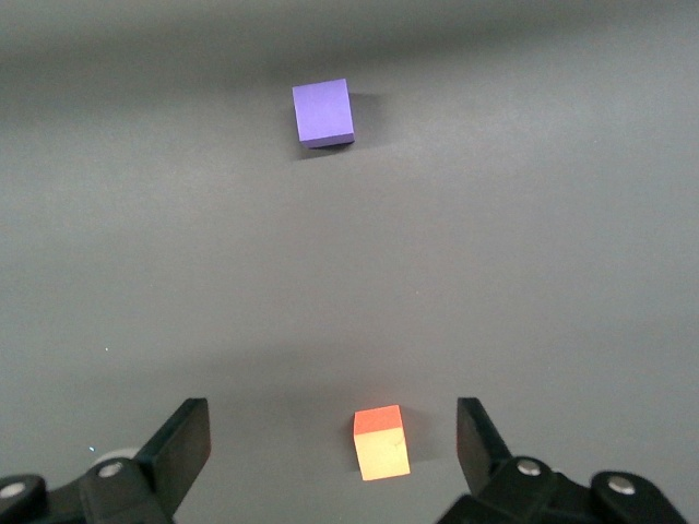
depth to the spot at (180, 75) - 21 inches
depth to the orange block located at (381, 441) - 21 inches
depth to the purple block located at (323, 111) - 19 inches
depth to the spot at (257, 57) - 21 inches
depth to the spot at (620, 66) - 20 inches
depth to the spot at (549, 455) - 23 inches
